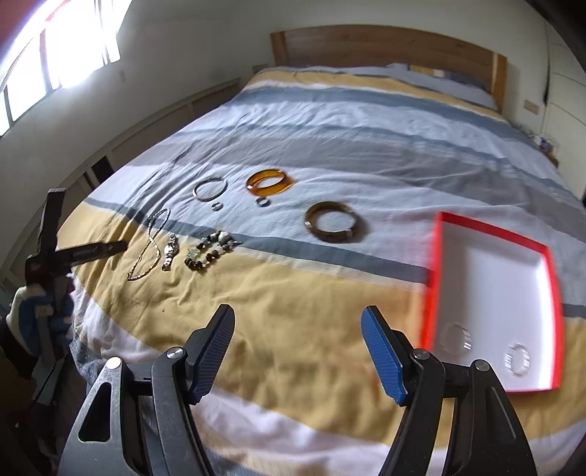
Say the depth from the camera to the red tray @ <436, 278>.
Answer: I'd say 7.8 inches.
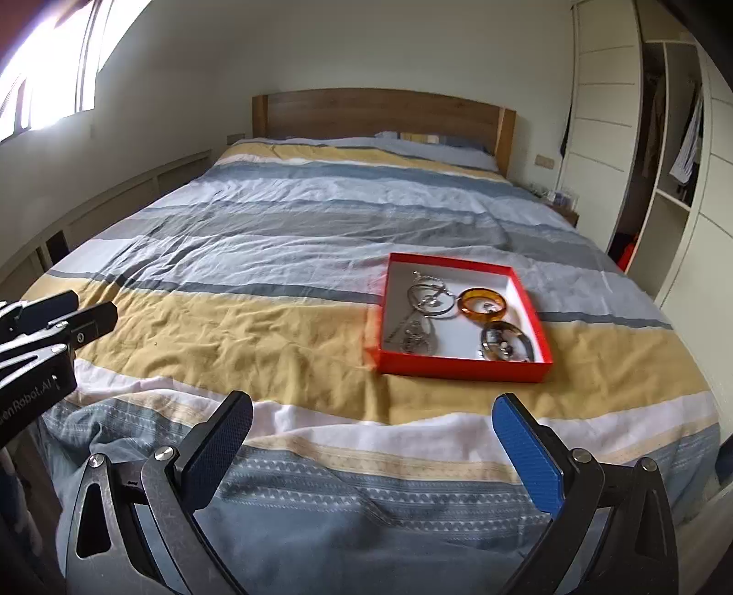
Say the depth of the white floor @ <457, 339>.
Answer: I'd say 13.7 inches.
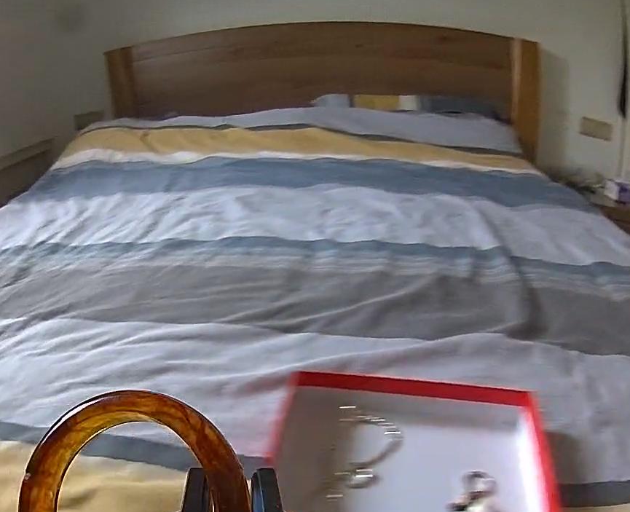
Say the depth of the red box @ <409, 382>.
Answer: I'd say 13.9 inches.
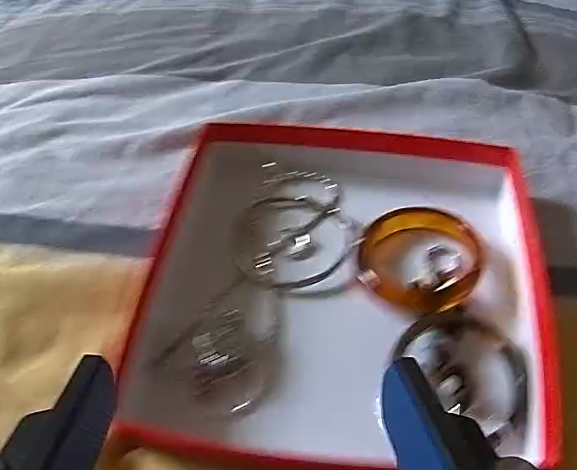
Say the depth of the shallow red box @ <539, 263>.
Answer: I'd say 10.0 inches.
